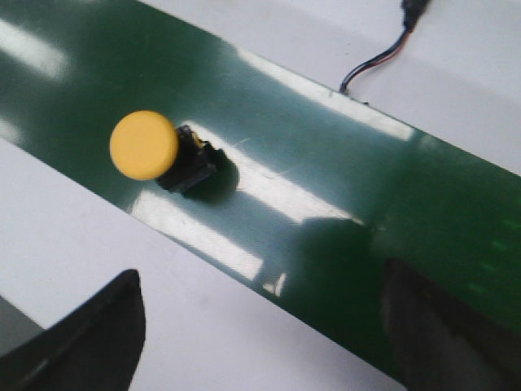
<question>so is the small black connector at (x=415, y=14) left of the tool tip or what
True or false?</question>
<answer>False</answer>
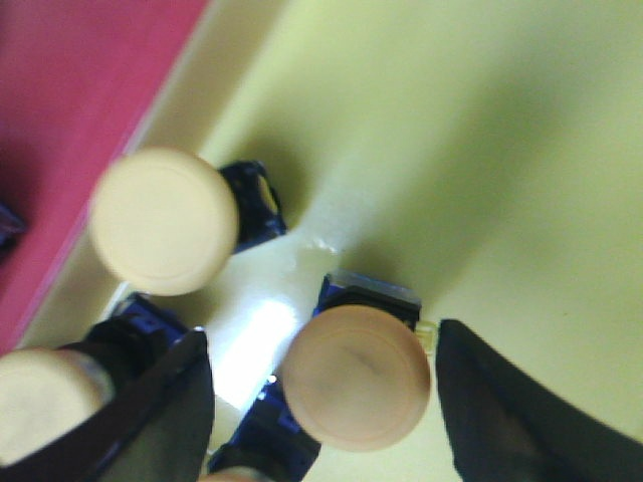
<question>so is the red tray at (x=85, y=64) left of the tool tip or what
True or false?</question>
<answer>True</answer>
